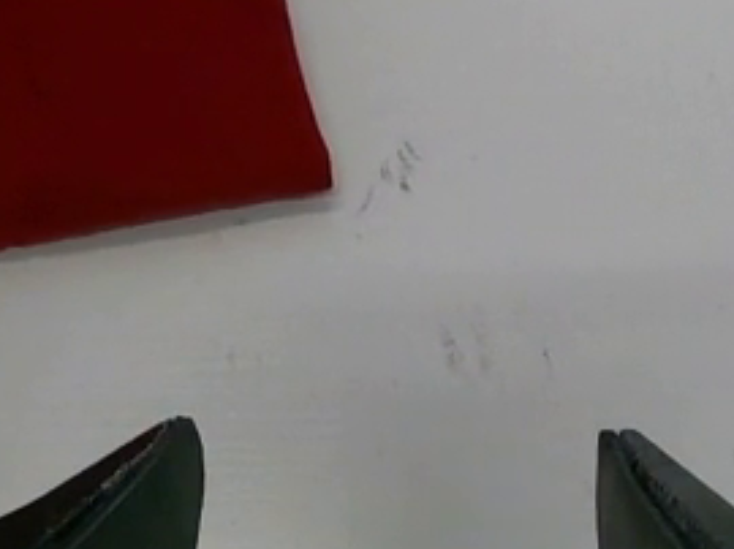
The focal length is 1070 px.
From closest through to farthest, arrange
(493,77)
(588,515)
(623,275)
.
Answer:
(588,515) < (623,275) < (493,77)

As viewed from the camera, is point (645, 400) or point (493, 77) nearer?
point (645, 400)

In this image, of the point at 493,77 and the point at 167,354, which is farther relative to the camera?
the point at 493,77

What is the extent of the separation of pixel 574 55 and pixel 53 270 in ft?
0.824

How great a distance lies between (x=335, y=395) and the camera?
415 millimetres

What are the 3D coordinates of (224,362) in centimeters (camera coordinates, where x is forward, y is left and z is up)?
(41.9, 5.5, -3.5)

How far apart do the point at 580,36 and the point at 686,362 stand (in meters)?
0.167

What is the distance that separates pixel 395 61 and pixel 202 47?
9.2cm

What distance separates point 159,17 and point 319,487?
20.1 centimetres

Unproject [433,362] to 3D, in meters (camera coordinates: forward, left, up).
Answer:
(0.424, -0.027, -0.035)

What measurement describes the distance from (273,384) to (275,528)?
0.057 meters

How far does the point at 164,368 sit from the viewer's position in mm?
417

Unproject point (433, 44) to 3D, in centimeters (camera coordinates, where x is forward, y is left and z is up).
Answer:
(49.3, -3.1, 10.5)

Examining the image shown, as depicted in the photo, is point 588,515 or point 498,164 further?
point 498,164

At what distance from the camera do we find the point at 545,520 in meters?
0.397

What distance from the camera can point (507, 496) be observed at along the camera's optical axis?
0.401 metres

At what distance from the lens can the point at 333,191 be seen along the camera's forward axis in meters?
0.456

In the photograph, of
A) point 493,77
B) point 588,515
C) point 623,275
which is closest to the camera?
point 588,515

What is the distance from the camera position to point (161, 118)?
42.9 cm

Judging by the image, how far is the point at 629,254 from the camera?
1.477 ft

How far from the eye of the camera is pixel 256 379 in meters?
0.417

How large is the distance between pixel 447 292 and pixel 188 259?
106 mm

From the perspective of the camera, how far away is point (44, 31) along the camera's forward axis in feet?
1.441
